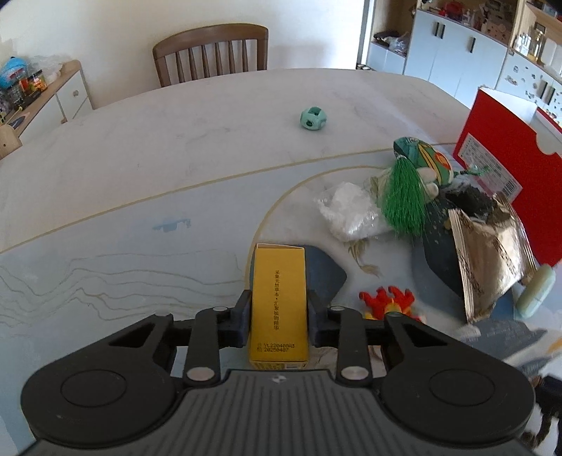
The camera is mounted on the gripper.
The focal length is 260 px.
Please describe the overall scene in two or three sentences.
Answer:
A black two-fingered gripper is positioned around an upright, yellowish rectangular object above a pale table. Various small items, including a white crumpled bag and a red box, are gathered towards the right side. A chair and white cabinets are visible in the background.
Are the camera and the mint ball-shaped toy at [313, 118] separated by more than 60 centimeters? Yes or no?
Answer:
No
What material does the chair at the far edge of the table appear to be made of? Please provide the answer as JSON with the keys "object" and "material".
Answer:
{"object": "chair", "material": "wood"}
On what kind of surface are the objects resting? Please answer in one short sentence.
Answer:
The objects are resting on a large, pale table with a wood-grain appearance.
